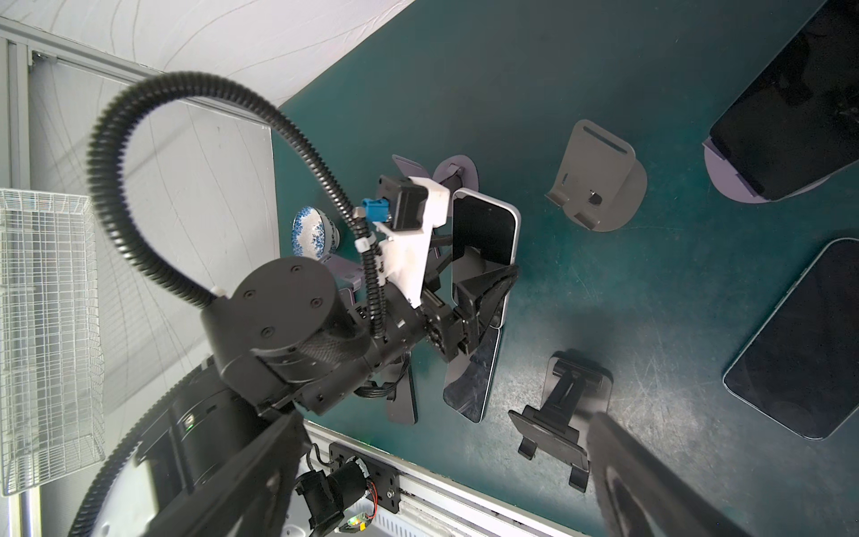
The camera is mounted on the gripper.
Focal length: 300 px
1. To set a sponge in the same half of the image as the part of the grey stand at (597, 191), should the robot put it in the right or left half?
right
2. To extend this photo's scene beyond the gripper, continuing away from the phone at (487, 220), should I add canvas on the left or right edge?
left
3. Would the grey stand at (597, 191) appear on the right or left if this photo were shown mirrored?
left
